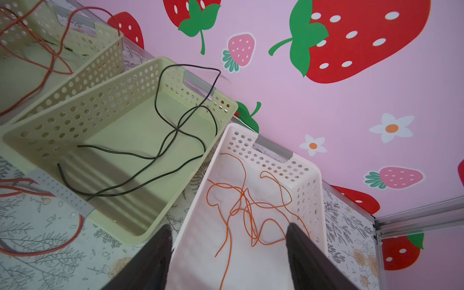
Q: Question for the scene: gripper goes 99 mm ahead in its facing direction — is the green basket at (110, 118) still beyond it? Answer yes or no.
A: yes
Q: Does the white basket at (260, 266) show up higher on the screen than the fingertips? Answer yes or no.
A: No.
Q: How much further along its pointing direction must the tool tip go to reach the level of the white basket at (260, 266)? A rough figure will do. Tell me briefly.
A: Roughly 93 mm.
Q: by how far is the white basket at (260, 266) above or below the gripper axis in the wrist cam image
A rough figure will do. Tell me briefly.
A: Around 211 mm down, I think.
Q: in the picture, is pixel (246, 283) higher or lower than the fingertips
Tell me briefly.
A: In the picture, pixel (246, 283) appears lower than the fingertips.
